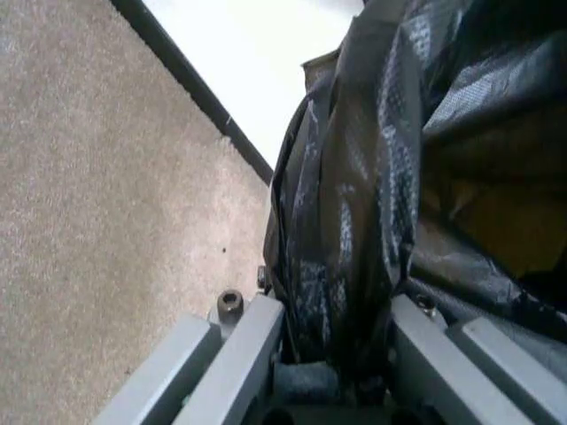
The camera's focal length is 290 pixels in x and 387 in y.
**Question:** What's the range from the camera to the surface at (169, 183)?
A) 862 millimeters
B) 1252 millimeters
C) 594 millimeters
**Answer:** C

**Question:** What depth would a depth sensor at the camera report for the surface at (203, 339)?
A) 213 millimeters
B) 78 millimeters
C) 47 millimeters
D) 129 millimeters
**Answer:** B

**Question:** If I'm looking through this camera, how far away is the surface at (70, 363)?
A) 900 millimeters
B) 625 millimeters
C) 434 millimeters
**Answer:** C

**Question:** Is the distance from the camera to the surface at (32, 66) smaller than the distance from the camera to the surface at (161, 402)?
A) Yes
B) No
**Answer:** B

**Question:** From where this photo was taken, how far away is the surface at (234, 140)?
A) 745 millimeters
B) 1477 millimeters
**Answer:** A

**Question:** I'd like the distance from the camera to the surface at (174, 381).
A) 47 millimeters
B) 68 millimeters
**Answer:** B

